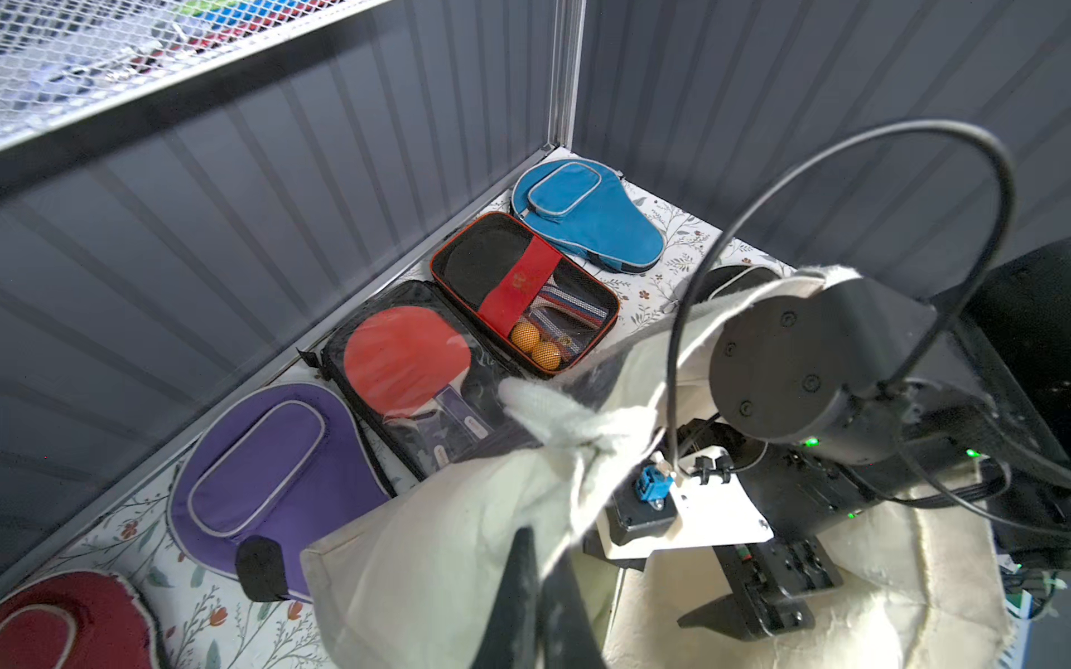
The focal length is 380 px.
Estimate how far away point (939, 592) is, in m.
0.254
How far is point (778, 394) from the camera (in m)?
0.147
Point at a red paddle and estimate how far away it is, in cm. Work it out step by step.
Location: (407, 358)
Edges: (411, 418), (435, 313)
Size in the image = sqrt((435 - 411)**2 + (418 - 313)**2) = 108 px
Physical size ~ 13.9 cm
Distance from the camera = focal length * physical size / size in the image = 380 * 13.9 / 108 = 48.9 cm
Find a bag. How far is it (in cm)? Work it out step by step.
Location: (570, 200)
Edges: (527, 170), (659, 258)
Size in the image = sqrt((659 - 527)**2 + (258 - 170)**2) = 159 px
Physical size ~ 28.4 cm
Distance from the camera = focal length * physical size / size in the image = 380 * 28.4 / 159 = 67.9 cm
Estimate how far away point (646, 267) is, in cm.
59.0
